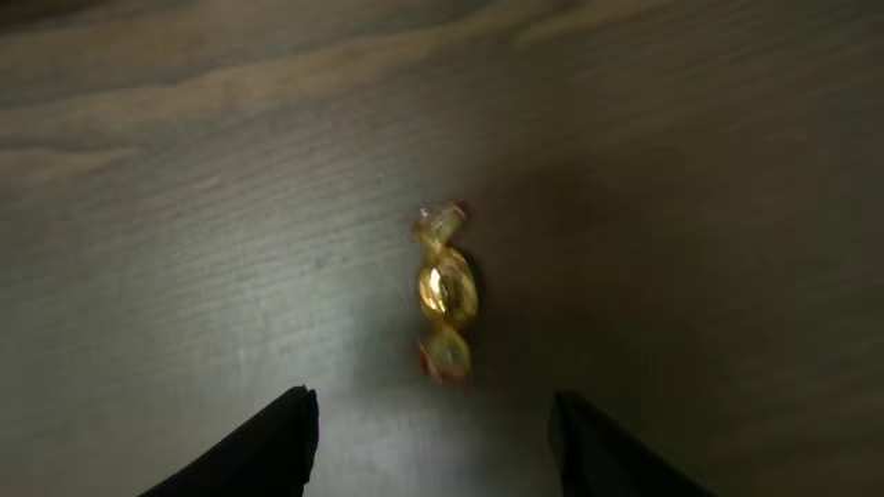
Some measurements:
Operator: Figure out the distance from the fingertips to the gold candy at pixel (445, 290).
Robot: 4.8 cm
